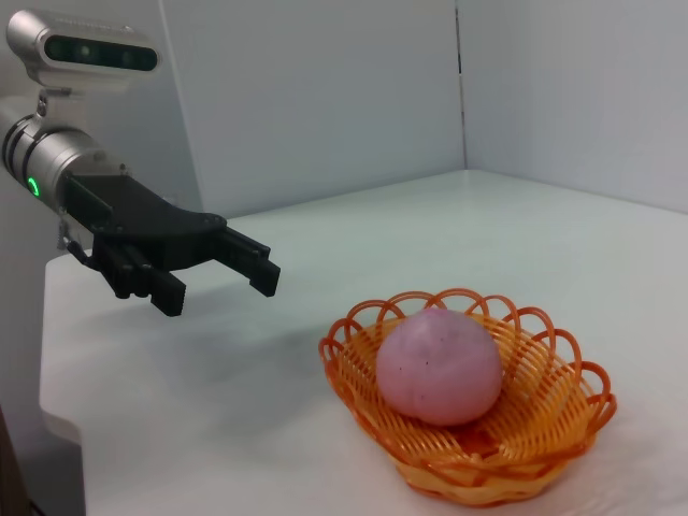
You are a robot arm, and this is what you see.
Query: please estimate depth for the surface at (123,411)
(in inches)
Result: about 16.0 in
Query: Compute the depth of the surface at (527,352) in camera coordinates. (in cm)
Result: about 35.0 cm
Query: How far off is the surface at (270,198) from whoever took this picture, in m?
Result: about 0.874 m
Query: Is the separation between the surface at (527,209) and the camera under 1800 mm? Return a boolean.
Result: true
